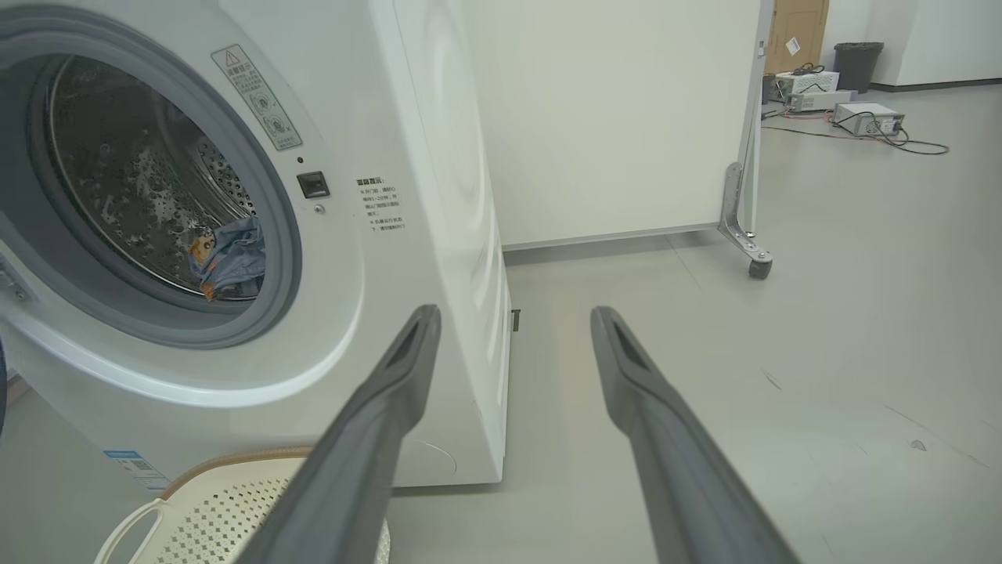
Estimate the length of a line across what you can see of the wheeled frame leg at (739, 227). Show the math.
Real size ≈ 24.3 cm
Edge pixels: (725, 181), (756, 278)
Size in pixels = √((756 − 725)² + (278 − 181)²) = 102 px
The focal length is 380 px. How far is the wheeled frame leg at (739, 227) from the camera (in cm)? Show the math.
Distance from the camera = focal length × real size ÷ size in pixels = 380 × 24.3 ÷ 102 = 90.5 cm
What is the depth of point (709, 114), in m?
0.817
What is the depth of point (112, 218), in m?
0.513
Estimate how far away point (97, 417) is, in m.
0.466
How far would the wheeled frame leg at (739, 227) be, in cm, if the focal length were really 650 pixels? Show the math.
Distance from the camera = focal length × real size ÷ size in pixels = 650 × 24.3 ÷ 102 = 154.9 cm
